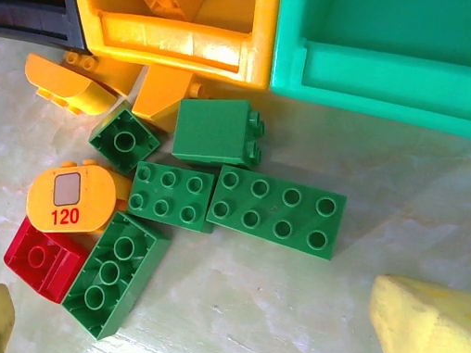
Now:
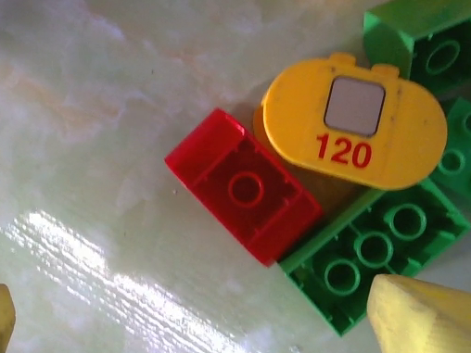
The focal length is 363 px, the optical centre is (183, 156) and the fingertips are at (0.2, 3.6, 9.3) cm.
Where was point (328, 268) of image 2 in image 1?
[86, 293]
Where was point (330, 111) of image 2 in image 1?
[56, 196]
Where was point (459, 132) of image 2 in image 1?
[136, 182]
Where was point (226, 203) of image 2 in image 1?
[28, 269]
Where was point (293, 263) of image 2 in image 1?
[65, 296]
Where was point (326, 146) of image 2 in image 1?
[57, 217]
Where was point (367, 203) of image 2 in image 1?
[96, 243]
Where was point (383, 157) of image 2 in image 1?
[85, 212]
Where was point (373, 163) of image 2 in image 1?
[80, 218]
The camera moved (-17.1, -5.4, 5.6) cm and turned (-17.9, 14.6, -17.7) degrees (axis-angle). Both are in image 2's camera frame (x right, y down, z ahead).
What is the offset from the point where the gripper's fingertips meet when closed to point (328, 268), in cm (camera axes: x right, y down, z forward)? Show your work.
Match in image 1: (86, 293)
Lens distortion: small
Corrected for the turn = (86, 293) rotated by (17.9, -14.6, 17.7) degrees = (-37, 131)
Disparity in x = -37 - 328 = -365 px
Pixels from centre = -37 - 183 = -220 px
Depth = (focal length * move right - pixels from centre * move ahead) / disparity = (363 * (-17.1) - (-220) * 5.6) / (-365) = (-6207.3 - (-1232)) / (-365) = -4975.3 / (-365) = 13.6 cm
Right of the camera = (x - centre x) * depth / focal length = (328 - 183) * 13.6 / 363 = 5.4 cm
Down from the camera = (y - centre y) * depth / focal length = (268 - 156) * 13.6 / 363 = 4.2 cm
From the fingertips = (right, down, depth) - fingertips = (5.4, 4.2, 13.6) - (0.2, 3.6, 9.3) = (5.2, 0.6, 4.3) cm
Between the fingers? no
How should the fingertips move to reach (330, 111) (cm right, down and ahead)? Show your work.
Match in image 1: (56, 196)
Lens distortion: small
Corrected for the turn = (56, 196) rotated by (17.9, -14.6, 17.7) degrees = (-55, 16)
Disparity in x = -55 - 330 = -385 px
Pixels from centre = -55 - 183 = -238 px
Depth = (focal length * move right - pixels from centre * move ahead) / disparity = (363 * (-17.1) - (-238) * 5.6) / (-385) = (-6207.3 - (-1332.8)) / (-385) = -4874.5 / (-385) = 12.7 cm
Right of the camera = (x - centre x) * depth / focal length = (330 - 183) * 12.7 / 363 = 5.1 cm
Down from the camera = (y - centre y) * depth / focal length = (111 - 156) * 12.7 / 363 = -1.6 cm
From the fingertips = (right, down, depth) - fingertips = (5.1, -1.6, 12.7) - (0.2, 3.6, 9.3) = (4.9, -5.2, 3.4) cm
Between the fingers? no
